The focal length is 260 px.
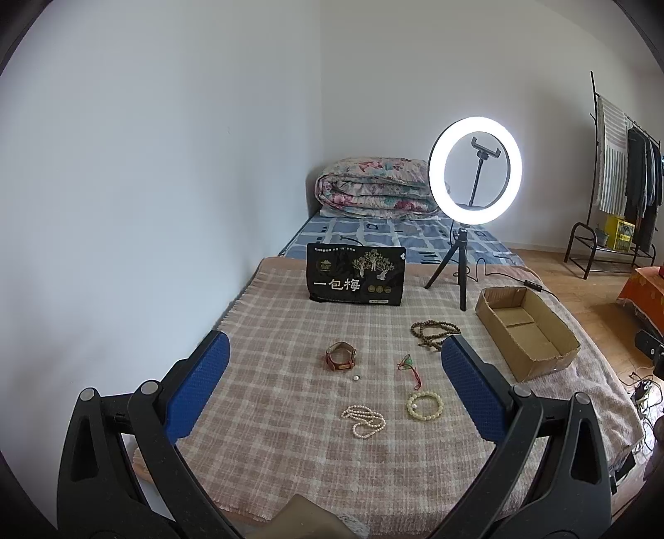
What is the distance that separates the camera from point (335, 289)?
634mm

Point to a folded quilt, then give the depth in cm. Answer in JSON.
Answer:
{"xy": [373, 192], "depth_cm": 135.8}

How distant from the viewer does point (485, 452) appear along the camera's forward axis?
0.25 m

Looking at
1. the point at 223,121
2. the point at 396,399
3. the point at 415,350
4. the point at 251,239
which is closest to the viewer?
the point at 396,399

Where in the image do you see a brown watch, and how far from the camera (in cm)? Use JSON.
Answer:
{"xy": [340, 356], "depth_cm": 47.0}

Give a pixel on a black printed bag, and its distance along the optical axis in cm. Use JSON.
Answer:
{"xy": [355, 280], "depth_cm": 62.3}

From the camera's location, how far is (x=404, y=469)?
25.4 centimetres

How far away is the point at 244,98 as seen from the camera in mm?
598

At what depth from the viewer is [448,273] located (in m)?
0.76

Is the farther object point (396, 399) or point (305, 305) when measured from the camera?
point (305, 305)

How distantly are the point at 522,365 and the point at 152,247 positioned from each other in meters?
0.69

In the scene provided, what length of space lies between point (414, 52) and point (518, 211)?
149.4 centimetres

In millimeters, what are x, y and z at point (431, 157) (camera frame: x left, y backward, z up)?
(-207, -476, 217)

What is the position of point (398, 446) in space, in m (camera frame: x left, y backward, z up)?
(-0.095, -0.291, -0.269)

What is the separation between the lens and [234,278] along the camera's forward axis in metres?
0.66

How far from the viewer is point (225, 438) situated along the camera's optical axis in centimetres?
29.9

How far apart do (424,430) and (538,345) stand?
35.4 cm

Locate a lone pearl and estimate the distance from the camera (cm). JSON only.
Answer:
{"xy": [356, 377], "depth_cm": 41.9}

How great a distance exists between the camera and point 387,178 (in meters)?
1.29

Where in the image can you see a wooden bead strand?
(434, 331)

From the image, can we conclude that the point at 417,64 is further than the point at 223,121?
Yes

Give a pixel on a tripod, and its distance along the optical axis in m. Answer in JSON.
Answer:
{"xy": [462, 261], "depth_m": 0.597}

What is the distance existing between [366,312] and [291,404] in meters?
0.30
